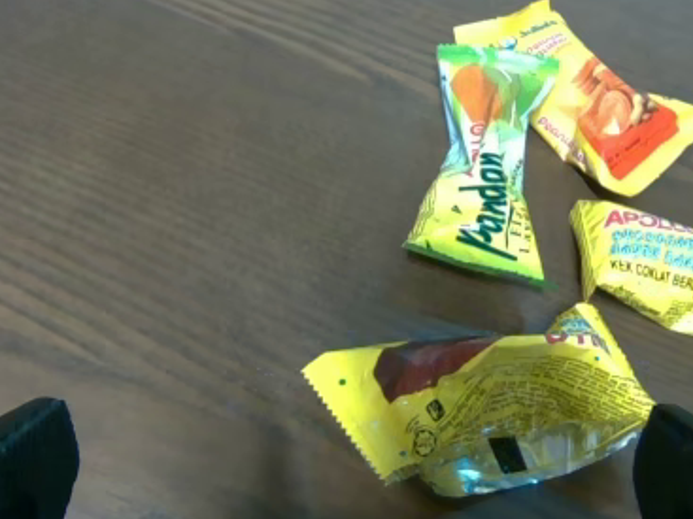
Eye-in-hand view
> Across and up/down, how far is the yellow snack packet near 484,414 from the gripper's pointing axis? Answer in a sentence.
It's 4.0 centimeters to the right and 6.0 centimeters down.
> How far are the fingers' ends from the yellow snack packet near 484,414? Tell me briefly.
9.8 centimeters.
